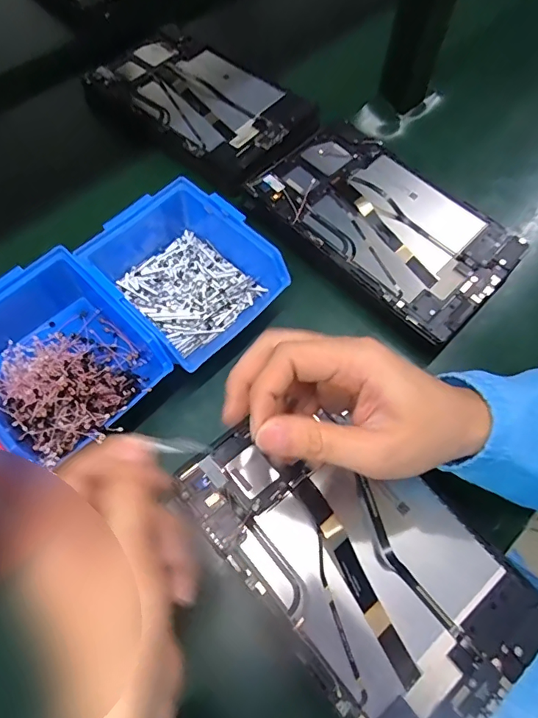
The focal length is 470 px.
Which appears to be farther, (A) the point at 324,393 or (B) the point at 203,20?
(B) the point at 203,20

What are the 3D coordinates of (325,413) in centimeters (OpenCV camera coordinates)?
(2.9, 2.8, 24.3)

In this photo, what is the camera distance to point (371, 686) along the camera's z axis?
29.5 centimetres

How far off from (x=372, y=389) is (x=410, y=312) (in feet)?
0.609

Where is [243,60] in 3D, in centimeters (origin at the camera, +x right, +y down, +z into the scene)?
(-5.4, -63.8, 99.9)

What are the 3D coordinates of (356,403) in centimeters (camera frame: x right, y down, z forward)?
(4.5, 2.3, 24.3)

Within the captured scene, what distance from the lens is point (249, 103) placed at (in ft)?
1.741

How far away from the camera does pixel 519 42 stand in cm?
93.4

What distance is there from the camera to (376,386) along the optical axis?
0.245 metres

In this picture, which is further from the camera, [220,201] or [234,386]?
[220,201]

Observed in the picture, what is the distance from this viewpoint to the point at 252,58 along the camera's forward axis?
0.982 m

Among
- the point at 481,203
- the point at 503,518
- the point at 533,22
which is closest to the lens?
the point at 503,518

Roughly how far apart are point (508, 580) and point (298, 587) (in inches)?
5.75

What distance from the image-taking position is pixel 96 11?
614 millimetres

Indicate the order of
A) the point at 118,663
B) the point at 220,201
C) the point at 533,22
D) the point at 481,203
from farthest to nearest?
the point at 533,22 > the point at 481,203 > the point at 220,201 > the point at 118,663

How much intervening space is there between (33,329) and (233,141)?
0.287 m

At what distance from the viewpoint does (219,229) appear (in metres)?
0.423

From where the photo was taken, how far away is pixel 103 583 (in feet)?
0.730

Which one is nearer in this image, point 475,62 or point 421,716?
point 421,716

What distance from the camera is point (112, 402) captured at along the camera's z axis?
35.0 centimetres

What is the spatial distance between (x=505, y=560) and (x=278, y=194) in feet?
1.201

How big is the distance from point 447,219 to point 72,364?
14.99 inches

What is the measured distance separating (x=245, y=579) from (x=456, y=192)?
17.37 inches
